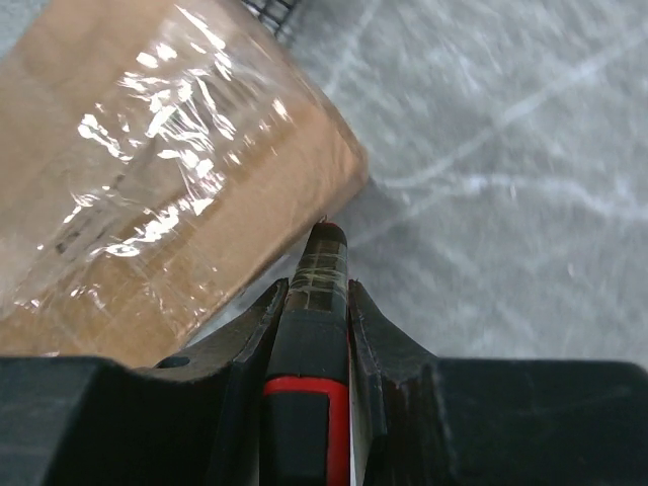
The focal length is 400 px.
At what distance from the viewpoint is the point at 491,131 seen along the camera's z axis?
1.031 ft

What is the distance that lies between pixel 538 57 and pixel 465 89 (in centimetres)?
5.9

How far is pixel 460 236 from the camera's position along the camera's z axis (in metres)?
0.32

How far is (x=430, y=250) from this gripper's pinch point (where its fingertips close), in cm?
19.8

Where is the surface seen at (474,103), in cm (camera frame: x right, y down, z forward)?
(11.4, -10.9, 31.5)

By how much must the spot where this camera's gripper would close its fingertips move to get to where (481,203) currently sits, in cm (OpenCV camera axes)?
(12.6, -4.9, 16.9)

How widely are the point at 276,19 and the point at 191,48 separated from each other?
210 mm

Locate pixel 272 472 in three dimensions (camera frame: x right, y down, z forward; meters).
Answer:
(-0.010, 0.041, 0.070)

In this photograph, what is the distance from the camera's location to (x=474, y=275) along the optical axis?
32.3 cm

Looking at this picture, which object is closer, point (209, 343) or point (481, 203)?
point (209, 343)

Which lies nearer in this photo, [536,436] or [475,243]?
[536,436]

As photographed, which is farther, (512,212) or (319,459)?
(512,212)

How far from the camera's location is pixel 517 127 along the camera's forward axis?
0.31 meters

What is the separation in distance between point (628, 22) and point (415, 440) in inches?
14.95

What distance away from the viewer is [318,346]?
91 mm

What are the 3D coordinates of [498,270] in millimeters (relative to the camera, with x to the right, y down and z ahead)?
(135, 24, 320)

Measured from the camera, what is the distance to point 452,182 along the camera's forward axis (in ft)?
1.05

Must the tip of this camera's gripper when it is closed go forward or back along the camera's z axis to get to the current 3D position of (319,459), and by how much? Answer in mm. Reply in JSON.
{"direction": "back", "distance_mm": 78}

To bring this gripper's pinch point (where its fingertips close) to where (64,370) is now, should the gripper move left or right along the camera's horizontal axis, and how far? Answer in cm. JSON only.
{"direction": "left", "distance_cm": 1.8}

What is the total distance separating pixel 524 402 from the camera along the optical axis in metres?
0.03

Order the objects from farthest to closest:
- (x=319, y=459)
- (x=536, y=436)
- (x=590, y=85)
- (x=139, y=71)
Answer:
1. (x=590, y=85)
2. (x=139, y=71)
3. (x=319, y=459)
4. (x=536, y=436)

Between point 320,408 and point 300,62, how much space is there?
0.31 meters

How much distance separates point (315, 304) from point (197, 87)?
0.327 ft

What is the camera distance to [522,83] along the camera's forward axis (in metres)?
0.31

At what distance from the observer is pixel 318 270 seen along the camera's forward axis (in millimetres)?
121

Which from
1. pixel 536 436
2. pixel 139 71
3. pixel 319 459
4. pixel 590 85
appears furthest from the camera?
pixel 590 85
